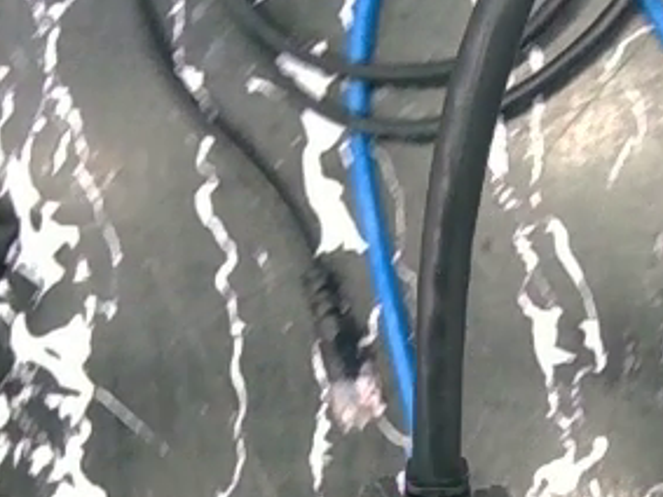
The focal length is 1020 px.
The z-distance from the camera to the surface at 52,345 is 33.6 centimeters.
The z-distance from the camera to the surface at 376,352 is 29.9 centimeters.
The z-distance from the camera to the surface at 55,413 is 33.7 centimeters.
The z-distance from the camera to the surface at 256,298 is 31.2 centimeters.
